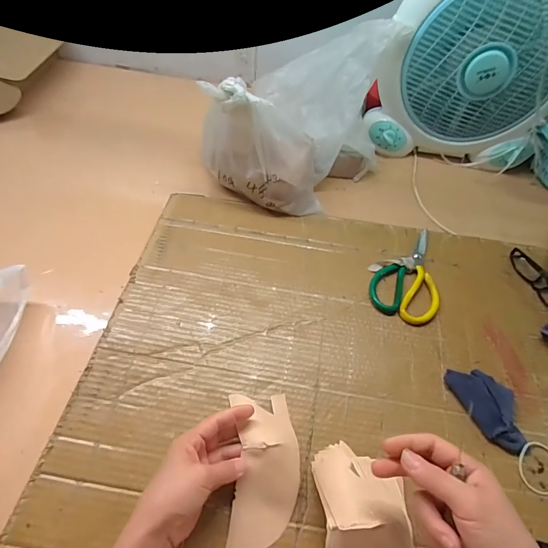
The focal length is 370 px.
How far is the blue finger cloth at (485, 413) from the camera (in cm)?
47.0
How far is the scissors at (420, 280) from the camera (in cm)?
59.5
